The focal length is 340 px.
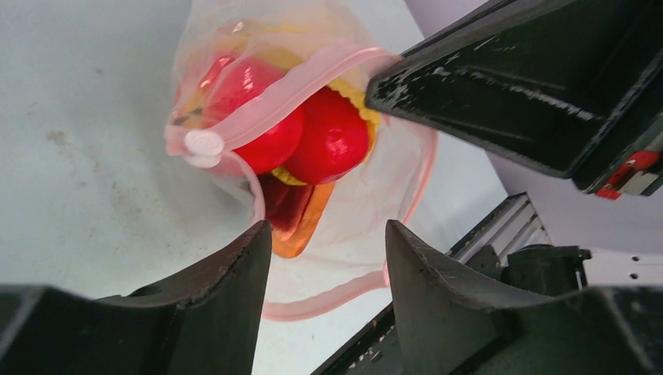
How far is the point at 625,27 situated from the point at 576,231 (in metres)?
0.661

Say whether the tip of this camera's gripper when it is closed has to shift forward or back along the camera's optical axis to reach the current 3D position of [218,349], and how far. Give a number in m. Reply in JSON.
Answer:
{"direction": "back", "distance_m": 0.073}

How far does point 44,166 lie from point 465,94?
0.936 feet

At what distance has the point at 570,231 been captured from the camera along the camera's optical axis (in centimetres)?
63.9

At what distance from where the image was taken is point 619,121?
0.104 meters

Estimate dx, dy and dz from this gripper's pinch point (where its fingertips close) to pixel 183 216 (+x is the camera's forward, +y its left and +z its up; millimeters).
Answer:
(136, 126, -6)

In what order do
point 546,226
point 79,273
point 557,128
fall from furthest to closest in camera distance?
point 546,226
point 79,273
point 557,128

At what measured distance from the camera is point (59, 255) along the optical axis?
0.754 ft

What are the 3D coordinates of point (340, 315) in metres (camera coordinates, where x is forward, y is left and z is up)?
(0.343, -0.007, -0.130)

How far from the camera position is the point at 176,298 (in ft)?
0.226

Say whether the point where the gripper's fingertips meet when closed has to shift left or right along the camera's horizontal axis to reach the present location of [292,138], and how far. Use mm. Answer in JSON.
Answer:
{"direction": "left", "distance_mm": 24}

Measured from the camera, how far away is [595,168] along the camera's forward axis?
0.111 meters

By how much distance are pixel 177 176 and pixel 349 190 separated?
188 mm

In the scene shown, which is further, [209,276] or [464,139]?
[464,139]

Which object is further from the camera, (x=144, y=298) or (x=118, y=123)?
(x=118, y=123)

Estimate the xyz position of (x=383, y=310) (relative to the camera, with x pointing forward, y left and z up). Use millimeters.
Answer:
(375, -56, -137)

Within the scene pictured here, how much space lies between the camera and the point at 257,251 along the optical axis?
0.380 feet

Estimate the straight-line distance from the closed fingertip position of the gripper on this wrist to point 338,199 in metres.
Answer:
0.241

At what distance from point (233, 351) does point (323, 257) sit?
267mm

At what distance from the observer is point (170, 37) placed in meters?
0.334

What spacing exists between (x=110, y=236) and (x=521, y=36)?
0.928ft

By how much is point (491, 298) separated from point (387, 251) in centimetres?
7.3

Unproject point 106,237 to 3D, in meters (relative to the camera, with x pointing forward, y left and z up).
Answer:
(0.249, 0.170, -0.037)

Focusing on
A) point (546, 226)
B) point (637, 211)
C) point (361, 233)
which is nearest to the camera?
point (361, 233)

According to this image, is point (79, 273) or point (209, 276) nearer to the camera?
point (209, 276)

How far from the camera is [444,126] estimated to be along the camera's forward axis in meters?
0.130

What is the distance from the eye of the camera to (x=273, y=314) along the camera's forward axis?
296 millimetres
